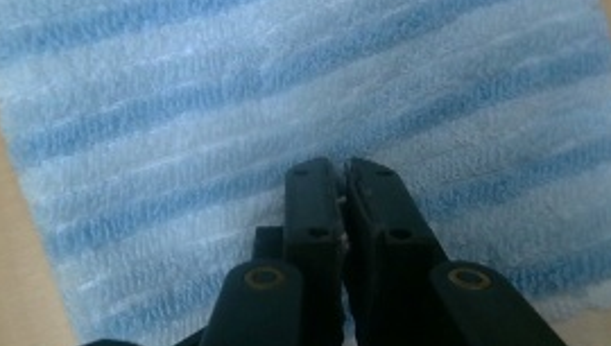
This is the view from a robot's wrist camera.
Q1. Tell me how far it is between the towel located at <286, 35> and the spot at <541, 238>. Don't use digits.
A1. eight centimetres

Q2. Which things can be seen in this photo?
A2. A striped cloth lies on a light tan surface, with a dark gripper in front of it.

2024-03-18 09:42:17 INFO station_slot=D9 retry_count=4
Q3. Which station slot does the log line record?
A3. The log line records station slot D9.

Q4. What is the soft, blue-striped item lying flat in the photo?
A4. A towel or cloth

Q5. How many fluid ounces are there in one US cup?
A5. 8 fluid ounces

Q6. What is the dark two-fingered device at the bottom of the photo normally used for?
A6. It is normally used for grasping and holding objects.

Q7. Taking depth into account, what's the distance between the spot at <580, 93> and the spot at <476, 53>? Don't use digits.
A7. three centimetres

